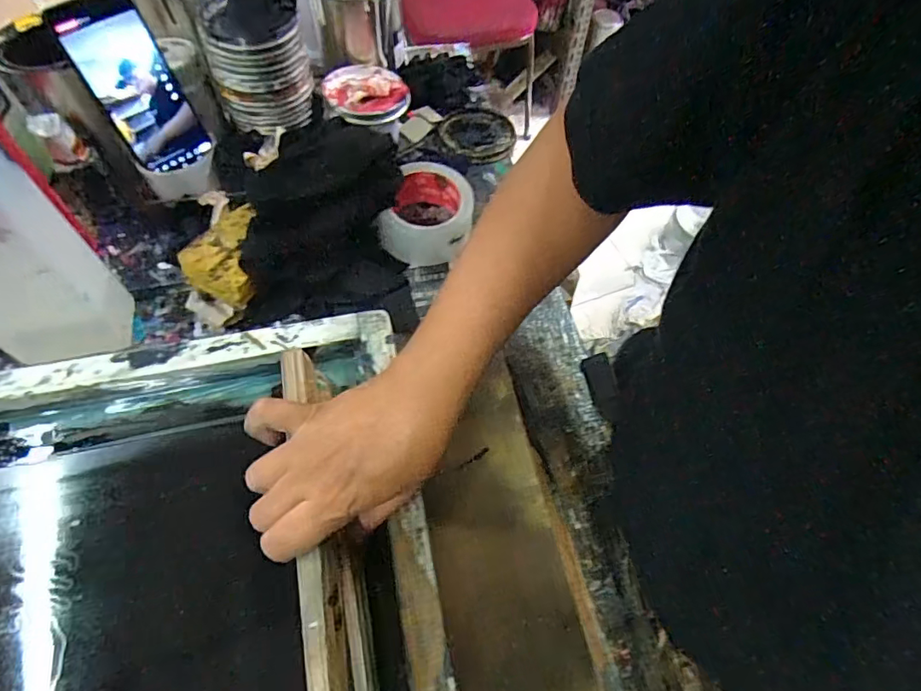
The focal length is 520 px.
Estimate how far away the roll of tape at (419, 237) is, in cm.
55.5
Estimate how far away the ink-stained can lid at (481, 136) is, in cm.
66.6
